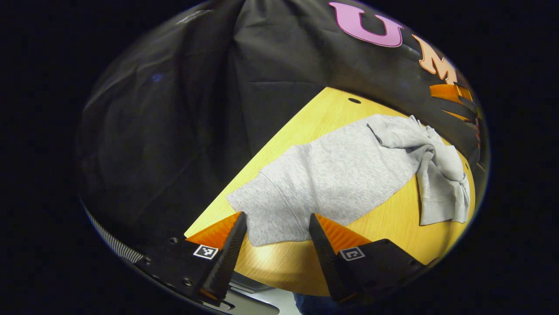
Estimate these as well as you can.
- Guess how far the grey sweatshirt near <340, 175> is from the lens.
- 19.6 cm
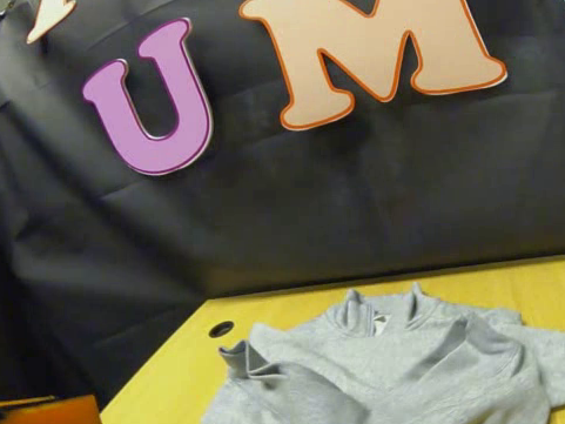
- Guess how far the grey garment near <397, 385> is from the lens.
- 34.3 cm
